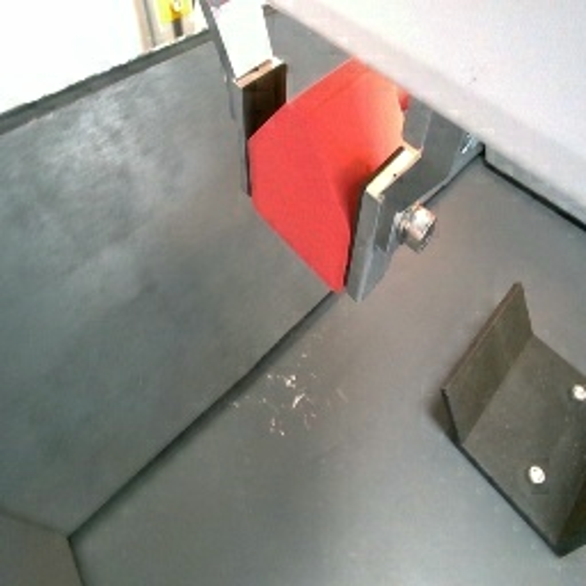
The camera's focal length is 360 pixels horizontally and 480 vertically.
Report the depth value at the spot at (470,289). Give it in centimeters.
35.9 centimetres.

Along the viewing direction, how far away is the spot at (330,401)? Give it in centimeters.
30.0 centimetres.

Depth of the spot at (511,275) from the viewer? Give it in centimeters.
36.7 centimetres.

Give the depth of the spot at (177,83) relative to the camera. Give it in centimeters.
28.9 centimetres.

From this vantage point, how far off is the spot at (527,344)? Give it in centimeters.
31.7 centimetres.

